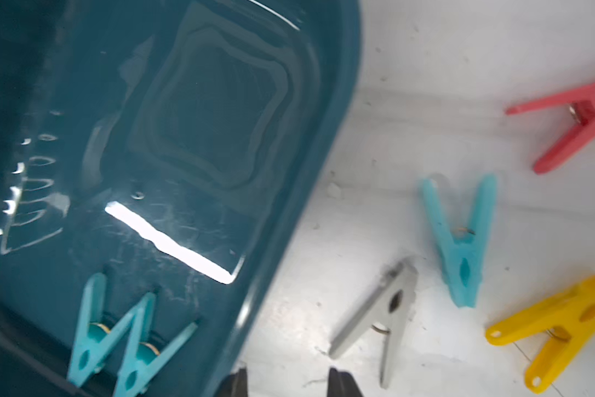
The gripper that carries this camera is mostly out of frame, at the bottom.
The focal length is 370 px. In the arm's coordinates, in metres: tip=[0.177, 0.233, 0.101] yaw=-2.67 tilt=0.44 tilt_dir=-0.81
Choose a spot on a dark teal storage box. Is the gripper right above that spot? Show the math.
Dark teal storage box: at (120, 51)
Going straight down, the gripper lands at: (315, 285)
Gap right in the picture ≈ -0.098 m
Gap up in the picture ≈ 0.109 m
Picture right, in the arm's axes = (cos(yaw), sin(yaw)) = (cos(-2.67), sin(-2.67)) = (-0.891, -0.454)
Picture up, in the arm's axes = (-sin(yaw), cos(yaw)) = (0.454, -0.891)
Move = gap right × picture right + gap up × picture up = -0.098 × (-0.891, -0.454) + 0.109 × (0.454, -0.891) = (0.137, -0.053) m
Target = tip + move = (0.177, 0.233) + (0.137, -0.053) = (0.314, 0.180) m
Length of the move = √(0.137² + (-0.053)²) = 0.147 m
Lined up (within 0.02 m)? 0.147 ≥ 0.02, so no
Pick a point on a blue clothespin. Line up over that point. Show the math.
Blue clothespin: at (463, 250)
Going straight down, the gripper lands at: (315, 285)
Gap right in the picture ≈ 0.065 m
Gap up in the picture ≈ 0.020 m
Picture right, in the arm's axes = (cos(yaw), sin(yaw)) = (cos(-2.67), sin(-2.67)) = (-0.891, -0.454)
Picture up, in the arm's axes = (-sin(yaw), cos(yaw)) = (0.454, -0.891)
Move = gap right × picture right + gap up × picture up = 0.065 × (-0.891, -0.454) + 0.020 × (0.454, -0.891) = (-0.049, -0.047) m
Target = tip + move = (0.177, 0.233) + (-0.049, -0.047) = (0.128, 0.186) m
Length of the move = √((-0.049)² + (-0.047)²) = 0.068 m
Lined up already (within 0.02 m)? 0.068 ≥ 0.02, so no
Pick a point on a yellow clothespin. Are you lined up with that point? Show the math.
Yellow clothespin: at (572, 314)
Going straight down, the gripper lands at: (315, 285)
Gap right in the picture ≈ 0.110 m
Gap up in the picture ≈ -0.004 m
Picture right, in the arm's axes = (cos(yaw), sin(yaw)) = (cos(-2.67), sin(-2.67)) = (-0.891, -0.454)
Picture up, in the arm's axes = (-sin(yaw), cos(yaw)) = (0.454, -0.891)
Move = gap right × picture right + gap up × picture up = 0.110 × (-0.891, -0.454) + (-0.004) × (0.454, -0.891) = (-0.100, -0.046) m
Target = tip + move = (0.177, 0.233) + (-0.100, -0.046) = (0.077, 0.187) m
Length of the move = √((-0.100)² + (-0.046)²) = 0.110 m
Lined up (within 0.02 m)? 0.110 ≥ 0.02, so no
